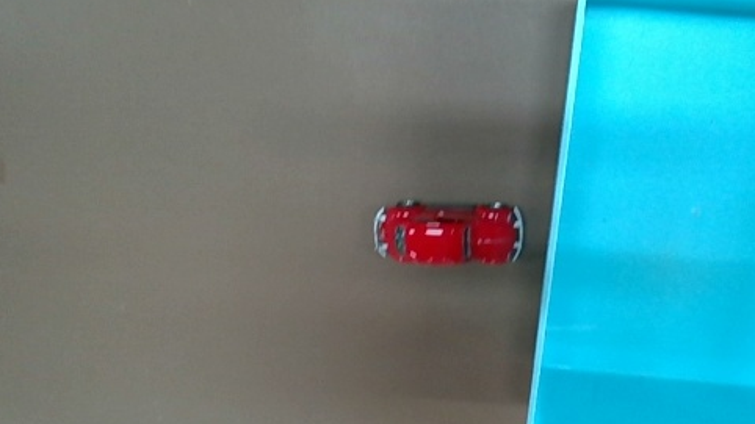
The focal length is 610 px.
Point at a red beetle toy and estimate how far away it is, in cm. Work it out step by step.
Location: (414, 233)
Endpoints: (374, 232), (522, 234)
Size in pixels = √((522 - 374)² + (234 - 232)²) = 148 px
Actual size ≈ 11.3 cm
Distance from the camera = focal length · actual size / size in pixels = 610 · 11.3 / 148 = 46.6 cm
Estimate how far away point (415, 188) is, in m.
0.476
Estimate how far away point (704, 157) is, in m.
0.454
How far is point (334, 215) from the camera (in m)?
0.487
